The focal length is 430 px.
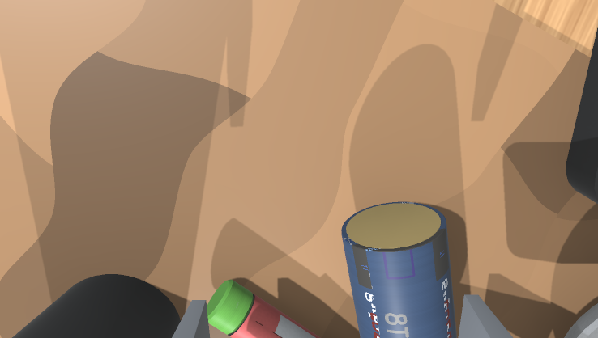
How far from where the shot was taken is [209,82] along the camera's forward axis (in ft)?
0.456

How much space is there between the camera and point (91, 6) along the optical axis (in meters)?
0.131

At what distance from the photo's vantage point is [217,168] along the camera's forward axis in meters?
0.149

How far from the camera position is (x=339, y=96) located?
0.462 feet

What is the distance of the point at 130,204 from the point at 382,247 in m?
0.088

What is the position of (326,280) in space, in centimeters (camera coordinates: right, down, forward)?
(1.0, 4.2, 16.4)

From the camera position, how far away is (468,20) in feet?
0.439

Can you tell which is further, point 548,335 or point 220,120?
point 548,335

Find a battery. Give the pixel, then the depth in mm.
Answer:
(402, 283), 126 mm

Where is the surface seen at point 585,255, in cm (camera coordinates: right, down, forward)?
(10.8, 3.2, 16.1)

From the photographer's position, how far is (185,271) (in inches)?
6.36

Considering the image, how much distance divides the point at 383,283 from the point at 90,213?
0.339ft

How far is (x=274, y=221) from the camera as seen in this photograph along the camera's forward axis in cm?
15.5

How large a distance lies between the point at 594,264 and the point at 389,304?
0.091 meters

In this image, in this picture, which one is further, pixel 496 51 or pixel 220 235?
pixel 220 235

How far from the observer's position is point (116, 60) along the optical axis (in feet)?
0.448

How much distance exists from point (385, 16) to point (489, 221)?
0.082 meters
